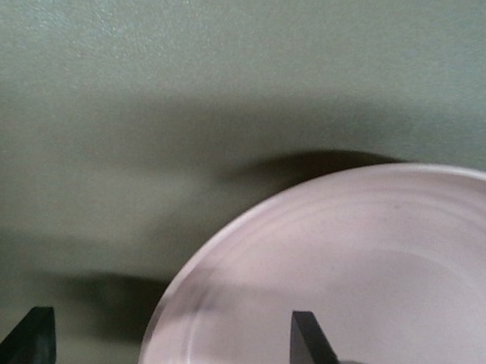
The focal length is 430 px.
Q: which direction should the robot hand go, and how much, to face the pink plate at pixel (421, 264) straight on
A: Right by 0.103 metres, up by 0.023 metres.
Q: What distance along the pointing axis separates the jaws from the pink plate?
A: 0.018 metres.
